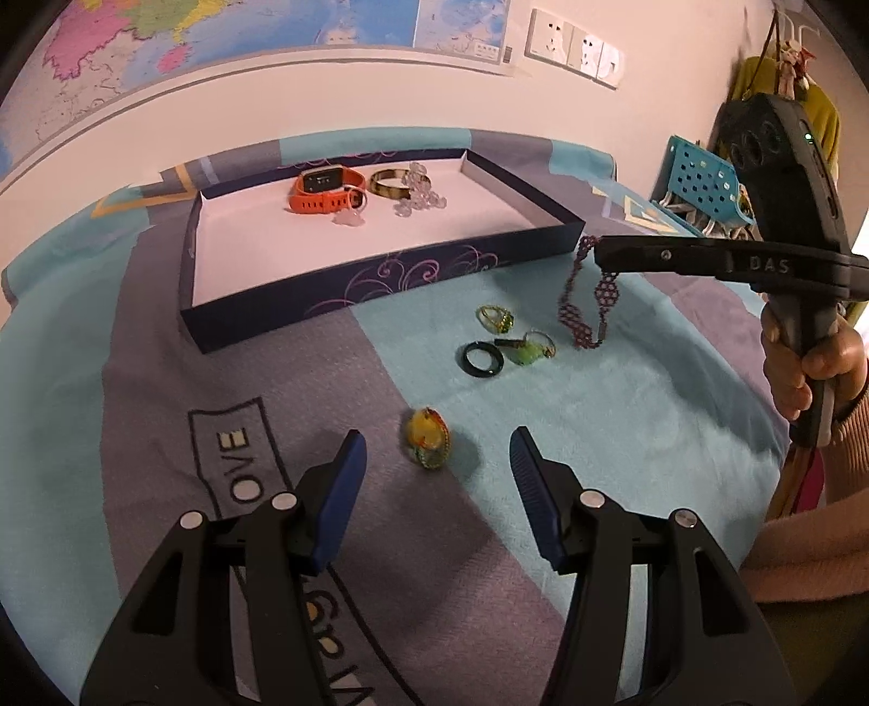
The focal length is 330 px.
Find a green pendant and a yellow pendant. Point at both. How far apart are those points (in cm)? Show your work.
Green pendant: at (529, 350), depth ≈ 17.7 cm
Yellow pendant: at (427, 439), depth ≈ 13.3 cm
Offset in the image plane ≈ 6.5 cm
Depth offset = 17.7 - 13.3 = 4.4 cm
Total distance = sqrt(offset in the image plane^2 + depth offset^2) = sqrt(6.5^2 + 4.4^2) = 7.8 cm
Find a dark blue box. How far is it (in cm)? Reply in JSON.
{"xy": [379, 277], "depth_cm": 18.3}
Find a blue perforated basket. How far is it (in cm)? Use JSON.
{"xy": [700, 181], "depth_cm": 58.4}
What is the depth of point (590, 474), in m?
0.138
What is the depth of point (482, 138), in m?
0.402
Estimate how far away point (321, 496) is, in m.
0.078
